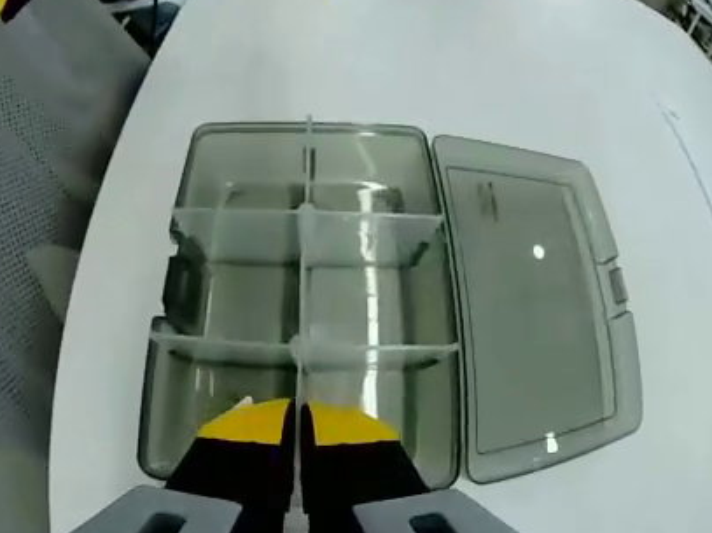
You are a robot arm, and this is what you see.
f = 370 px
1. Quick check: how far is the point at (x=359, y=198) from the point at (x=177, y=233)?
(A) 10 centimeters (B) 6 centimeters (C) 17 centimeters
(A) 10 centimeters
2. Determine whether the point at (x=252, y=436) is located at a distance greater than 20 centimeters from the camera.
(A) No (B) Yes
(A) No
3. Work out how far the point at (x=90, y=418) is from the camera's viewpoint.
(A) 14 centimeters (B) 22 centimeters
(A) 14 centimeters
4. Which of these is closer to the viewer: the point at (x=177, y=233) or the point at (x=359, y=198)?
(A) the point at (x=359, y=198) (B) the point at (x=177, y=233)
(B) the point at (x=177, y=233)
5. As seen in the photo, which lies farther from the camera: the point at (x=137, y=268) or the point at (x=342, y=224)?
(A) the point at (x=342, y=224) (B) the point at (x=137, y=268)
(B) the point at (x=137, y=268)
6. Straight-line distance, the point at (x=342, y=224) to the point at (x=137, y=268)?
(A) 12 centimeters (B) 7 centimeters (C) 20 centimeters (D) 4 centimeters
(A) 12 centimeters
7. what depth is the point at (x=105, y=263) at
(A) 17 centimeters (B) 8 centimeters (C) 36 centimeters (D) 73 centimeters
(A) 17 centimeters
